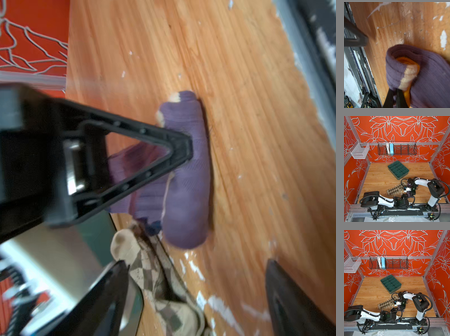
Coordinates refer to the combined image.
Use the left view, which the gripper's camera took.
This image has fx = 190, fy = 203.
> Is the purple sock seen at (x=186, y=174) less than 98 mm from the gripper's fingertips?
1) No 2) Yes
2) Yes
